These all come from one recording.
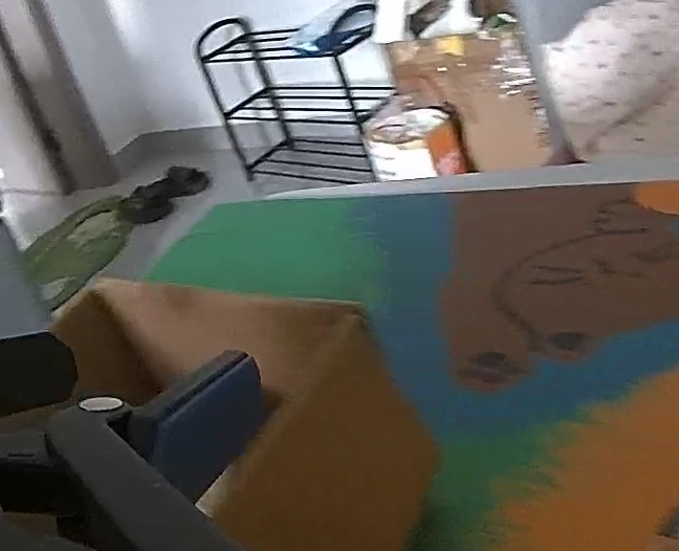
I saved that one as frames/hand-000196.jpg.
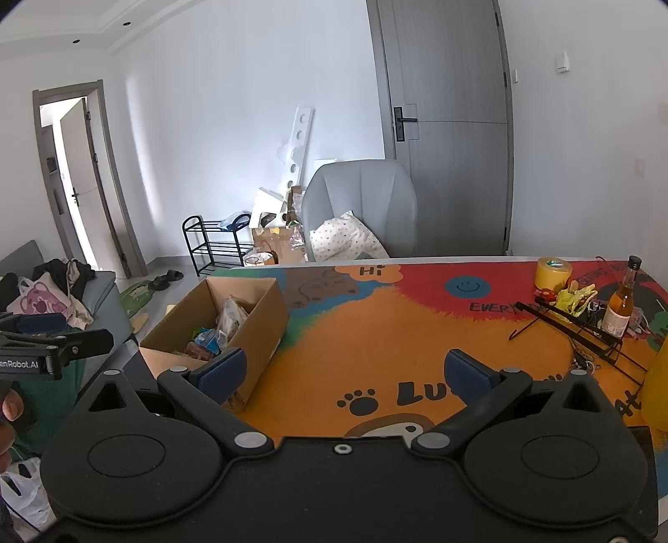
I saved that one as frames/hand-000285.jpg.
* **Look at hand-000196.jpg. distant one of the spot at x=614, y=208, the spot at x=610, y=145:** the spot at x=610, y=145
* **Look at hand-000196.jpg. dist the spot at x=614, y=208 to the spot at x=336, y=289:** 178 millimeters
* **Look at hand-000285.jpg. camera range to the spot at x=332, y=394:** 412 millimeters
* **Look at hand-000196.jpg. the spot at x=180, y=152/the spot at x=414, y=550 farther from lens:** the spot at x=180, y=152
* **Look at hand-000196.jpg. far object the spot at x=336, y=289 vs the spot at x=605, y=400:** the spot at x=336, y=289
